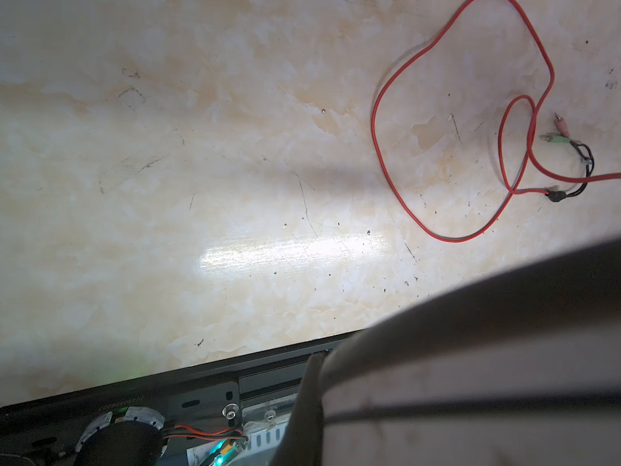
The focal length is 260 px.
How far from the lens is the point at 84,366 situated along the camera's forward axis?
244 mm

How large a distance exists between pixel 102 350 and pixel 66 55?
8.43 inches

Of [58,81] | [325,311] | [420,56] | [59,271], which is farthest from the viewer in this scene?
[325,311]

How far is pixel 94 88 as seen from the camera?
186 millimetres

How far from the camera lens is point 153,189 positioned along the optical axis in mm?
215

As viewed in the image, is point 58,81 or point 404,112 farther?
point 404,112

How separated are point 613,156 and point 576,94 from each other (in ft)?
0.48

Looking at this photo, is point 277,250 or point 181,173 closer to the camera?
point 181,173

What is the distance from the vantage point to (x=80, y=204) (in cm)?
20.5

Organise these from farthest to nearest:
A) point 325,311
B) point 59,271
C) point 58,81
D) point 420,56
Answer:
point 325,311
point 420,56
point 59,271
point 58,81

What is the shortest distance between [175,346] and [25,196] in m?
0.16

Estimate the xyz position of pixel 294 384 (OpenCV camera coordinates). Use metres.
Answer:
(-0.018, 0.167, 0.317)

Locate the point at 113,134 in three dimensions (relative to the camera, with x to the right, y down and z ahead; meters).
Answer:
(-0.141, -0.067, 0.197)

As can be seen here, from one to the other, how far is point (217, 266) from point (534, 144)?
40.1 cm

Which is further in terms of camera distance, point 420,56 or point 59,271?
point 420,56

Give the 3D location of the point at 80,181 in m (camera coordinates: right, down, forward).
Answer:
(-0.166, -0.036, 0.201)

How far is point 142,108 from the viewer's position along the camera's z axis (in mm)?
196

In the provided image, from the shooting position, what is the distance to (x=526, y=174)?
1.051 ft

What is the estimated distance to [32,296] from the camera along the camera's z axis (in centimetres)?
21.7

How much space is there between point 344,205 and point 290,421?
208 mm

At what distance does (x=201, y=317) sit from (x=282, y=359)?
0.10 metres

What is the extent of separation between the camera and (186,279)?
244 mm

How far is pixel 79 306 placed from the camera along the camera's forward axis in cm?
22.8
